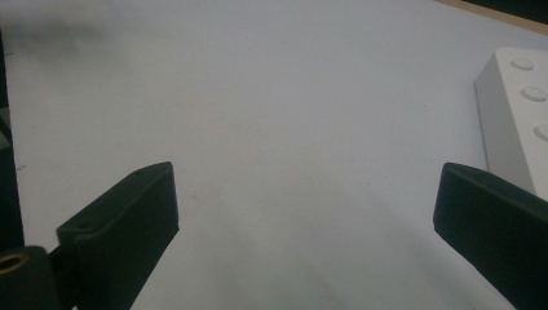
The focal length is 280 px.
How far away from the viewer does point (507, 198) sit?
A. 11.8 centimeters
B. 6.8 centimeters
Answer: B
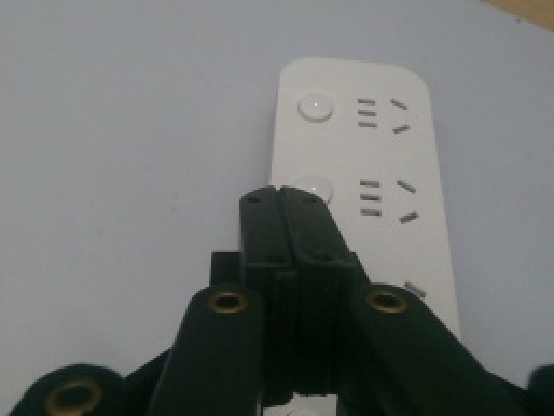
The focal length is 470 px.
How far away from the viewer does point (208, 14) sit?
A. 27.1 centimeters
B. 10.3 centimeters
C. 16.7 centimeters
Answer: A
